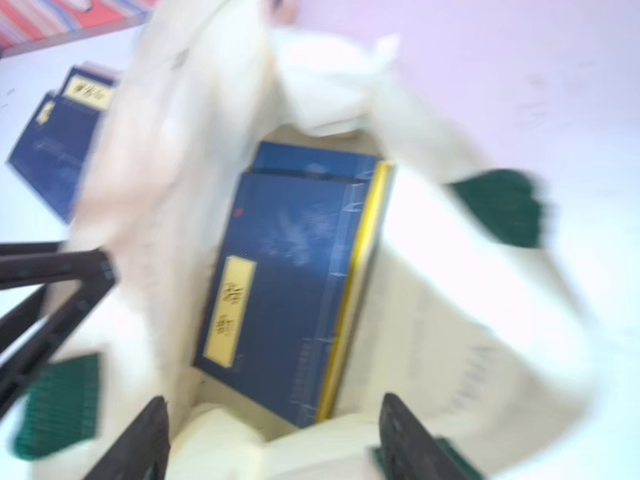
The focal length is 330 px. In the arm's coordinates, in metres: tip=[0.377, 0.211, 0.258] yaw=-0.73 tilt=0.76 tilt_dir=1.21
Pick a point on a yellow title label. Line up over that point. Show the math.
Yellow title label: pixel (229, 312)
Spot straight below the gripper: (357, 346)
Offset right in the picture: about -0.112 m
Offset up in the picture: about 0.025 m
Picture right, in the arm's axes = (cos(yaw), sin(yaw)) = (cos(-0.73), sin(-0.73)) = (0.745, -0.667)
Picture up, in the arm's axes = (-sin(yaw), cos(yaw)) = (0.667, 0.745)
Move = offset right * picture right + offset up * picture up = -0.112 * (0.745, -0.667) + 0.025 * (0.667, 0.745) = (-0.067, 0.093) m
Target = tip + move = (0.377, 0.211) + (-0.067, 0.093) = (0.310, 0.304) m
Length of the move = sqrt((-0.067)^2 + 0.093^2) = 0.115 m
Lined up already (within 0.02 m)? 0.115 >= 0.02, so no
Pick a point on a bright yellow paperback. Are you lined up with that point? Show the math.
Bright yellow paperback: pixel (362, 277)
Spot straight below the gripper: (357, 346)
Offset right in the picture: about 0.008 m
Offset up in the picture: about 0.053 m
Picture right, in the arm's axes = (cos(yaw), sin(yaw)) = (cos(-0.73), sin(-0.73)) = (0.745, -0.667)
Picture up, in the arm's axes = (-sin(yaw), cos(yaw)) = (0.667, 0.745)
Move = offset right * picture right + offset up * picture up = 0.008 * (0.745, -0.667) + 0.053 * (0.667, 0.745) = (0.041, 0.034) m
Target = tip + move = (0.377, 0.211) + (0.041, 0.034) = (0.418, 0.245) m
Length of the move = sqrt(0.041^2 + 0.034^2) = 0.053 m
Lined up (within 0.02 m)? 0.053 >= 0.02, so no
